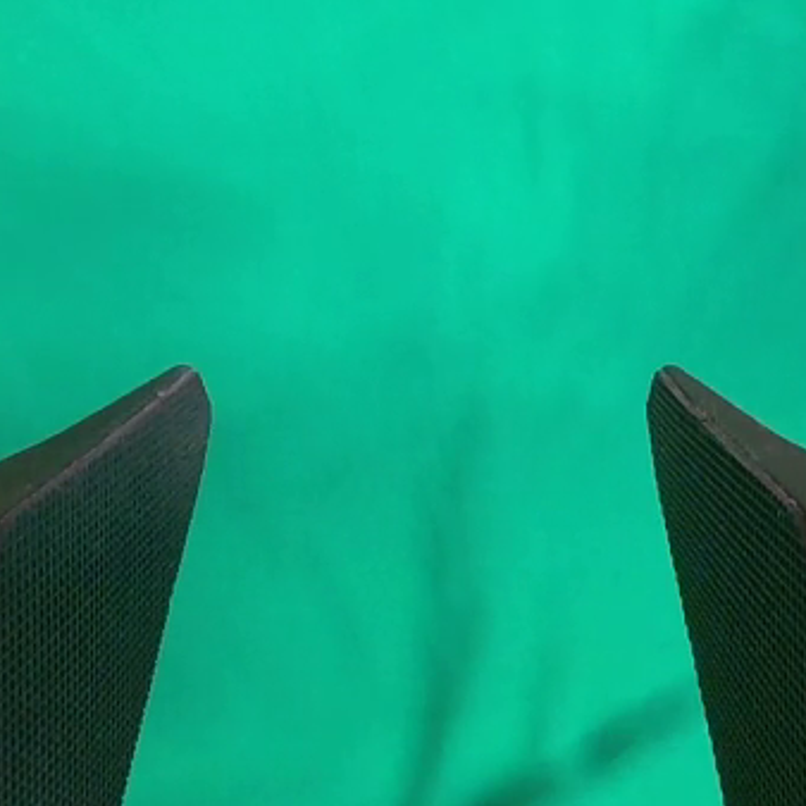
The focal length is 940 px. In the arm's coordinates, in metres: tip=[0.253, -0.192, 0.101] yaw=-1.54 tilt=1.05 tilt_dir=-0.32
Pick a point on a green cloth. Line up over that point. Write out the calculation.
Green cloth: at (113, 65)
Where the gripper would land: (250, 376)
Error right in the picture ~ -0.033 m
Error up in the picture ~ 0.071 m
Picture right, in the arm's axes = (cos(yaw), sin(yaw)) = (cos(-1.54), sin(-1.54)) = (0.031, -1.000)
Picture up, in the arm's axes = (-sin(yaw), cos(yaw)) = (1.000, 0.031)
Move = error right * picture right + error up * picture up = -0.033 * (0.031, -1.000) + 0.071 * (1.000, 0.031) = (0.070, 0.035) m
Target = tip + move = (0.253, -0.192) + (0.070, 0.035) = (0.323, -0.157) m
Distance to move = sqrt(0.070**2 + 0.035**2) = 0.078 m
Lined up before moving (within 0.02 m)? 0.078 >= 0.02, so no
